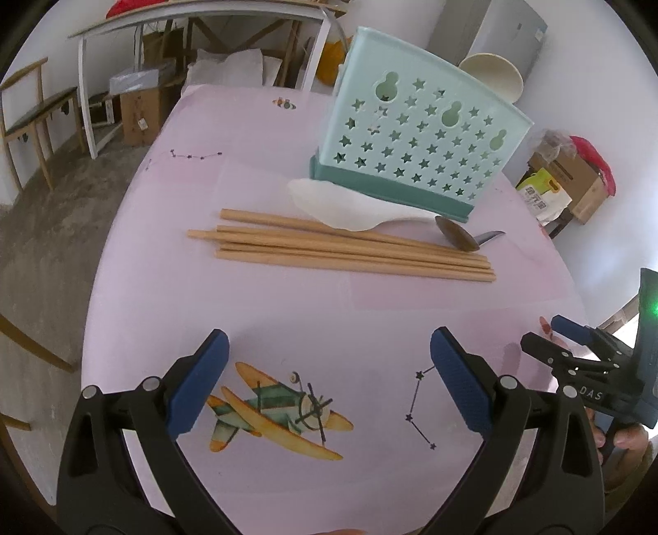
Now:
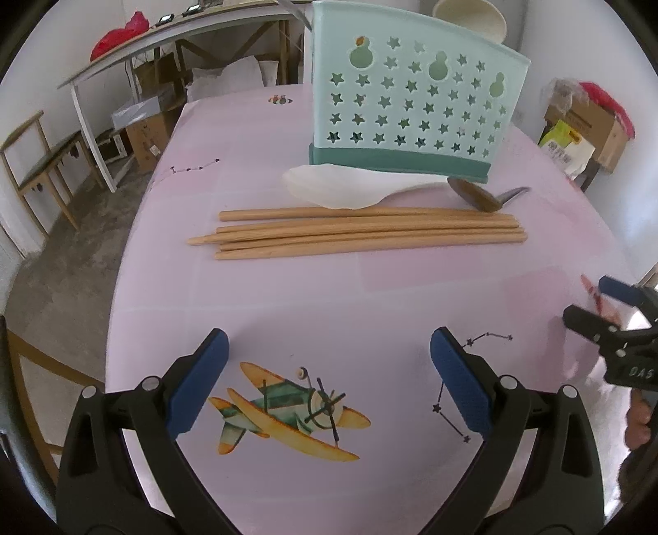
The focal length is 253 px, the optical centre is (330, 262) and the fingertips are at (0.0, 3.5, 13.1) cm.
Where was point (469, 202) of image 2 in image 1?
[450, 240]
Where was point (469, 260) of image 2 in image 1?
[444, 293]
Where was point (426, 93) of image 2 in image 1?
[433, 135]
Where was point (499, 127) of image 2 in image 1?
[489, 176]
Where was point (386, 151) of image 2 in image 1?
[384, 180]
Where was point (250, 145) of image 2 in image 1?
[253, 145]
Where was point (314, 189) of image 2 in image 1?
[315, 204]
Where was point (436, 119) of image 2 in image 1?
[436, 160]
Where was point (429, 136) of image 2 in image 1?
[425, 174]
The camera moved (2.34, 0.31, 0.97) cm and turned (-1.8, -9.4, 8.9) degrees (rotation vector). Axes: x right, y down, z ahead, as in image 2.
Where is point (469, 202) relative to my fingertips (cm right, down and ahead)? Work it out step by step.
Same point in image 1: (450, 240)
Lens distortion: too large to triangulate
Depth ~ 18.3 cm
Right of the camera ~ 11.5 cm
Down from the camera ~ -5.0 cm
From the fingertips = (right, down, depth) - fingertips = (11.5, -5.0, 18.3) - (0.0, 3.5, 13.1) = (11.5, -8.5, 5.2) cm
Would closing now pinch that exact spot? no
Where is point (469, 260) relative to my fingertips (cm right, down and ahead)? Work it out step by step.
Same point in image 1: (444, 293)
Lens distortion: too large to triangulate
Depth ~ 15.6 cm
Right of the camera ~ 9.6 cm
Down from the camera ~ -0.1 cm
From the fingertips = (right, down, depth) - fingertips = (9.6, -0.1, 15.6) - (0.0, 3.5, 13.1) = (9.6, -3.6, 2.5) cm
Would closing now pinch that exact spot? no
